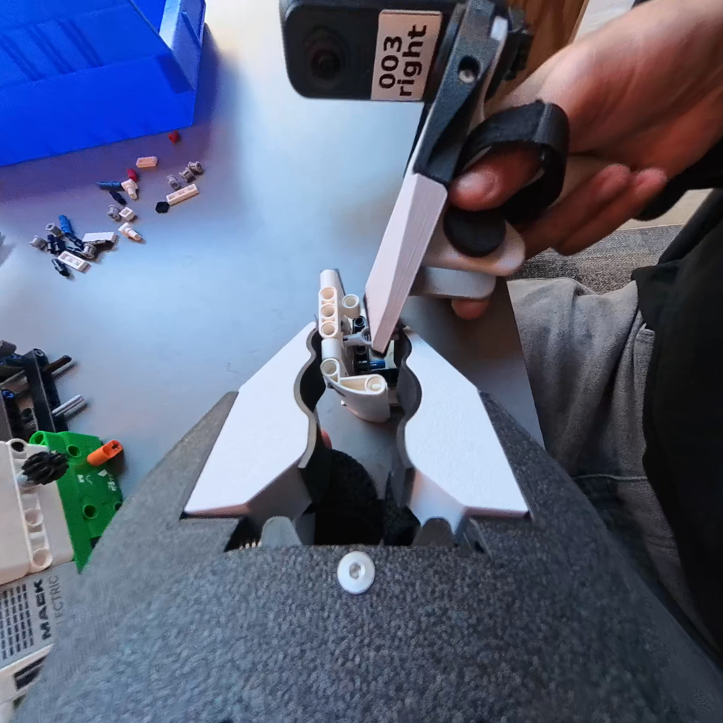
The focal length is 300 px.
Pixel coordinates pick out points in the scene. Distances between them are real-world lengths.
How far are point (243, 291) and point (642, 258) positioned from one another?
125.2 cm

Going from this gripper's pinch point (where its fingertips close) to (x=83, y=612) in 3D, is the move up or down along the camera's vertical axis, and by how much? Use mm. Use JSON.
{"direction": "down", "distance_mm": 54}

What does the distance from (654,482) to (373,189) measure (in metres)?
0.288

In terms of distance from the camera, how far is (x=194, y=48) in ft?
0.846

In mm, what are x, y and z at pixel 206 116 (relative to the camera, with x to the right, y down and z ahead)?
(-138, -219, 271)

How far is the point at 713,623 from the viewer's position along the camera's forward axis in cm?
17.5

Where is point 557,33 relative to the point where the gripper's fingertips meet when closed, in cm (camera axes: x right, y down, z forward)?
(31.8, -51.6, 33.8)

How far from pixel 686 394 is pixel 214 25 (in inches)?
21.49

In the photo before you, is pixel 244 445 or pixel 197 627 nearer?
pixel 197 627

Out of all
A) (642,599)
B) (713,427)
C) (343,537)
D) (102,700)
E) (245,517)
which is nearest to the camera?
(102,700)

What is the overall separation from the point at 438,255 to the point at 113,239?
0.802 ft

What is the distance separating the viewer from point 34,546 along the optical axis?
11.1 cm

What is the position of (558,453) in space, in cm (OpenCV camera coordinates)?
(18.6, 8.6, 28.6)

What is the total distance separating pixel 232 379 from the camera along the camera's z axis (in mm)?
176

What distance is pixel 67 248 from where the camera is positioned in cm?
22.5

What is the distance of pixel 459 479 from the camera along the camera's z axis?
69 millimetres

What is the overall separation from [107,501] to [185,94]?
0.303 meters

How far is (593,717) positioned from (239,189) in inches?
11.38

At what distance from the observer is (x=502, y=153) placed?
0.367 feet

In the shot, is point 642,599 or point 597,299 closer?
point 642,599

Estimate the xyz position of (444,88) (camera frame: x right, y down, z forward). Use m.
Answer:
(0.029, -0.094, 0.105)

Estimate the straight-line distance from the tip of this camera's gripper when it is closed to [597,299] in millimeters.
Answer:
313

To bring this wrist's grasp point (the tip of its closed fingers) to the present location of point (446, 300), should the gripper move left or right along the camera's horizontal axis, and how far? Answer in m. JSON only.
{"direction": "right", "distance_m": 0.050}

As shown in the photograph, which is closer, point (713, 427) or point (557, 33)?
point (713, 427)

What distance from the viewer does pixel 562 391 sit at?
296mm

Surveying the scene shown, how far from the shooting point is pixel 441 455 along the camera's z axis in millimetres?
74

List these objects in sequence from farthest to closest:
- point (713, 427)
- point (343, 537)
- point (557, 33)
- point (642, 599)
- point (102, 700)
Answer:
point (557, 33), point (642, 599), point (713, 427), point (343, 537), point (102, 700)
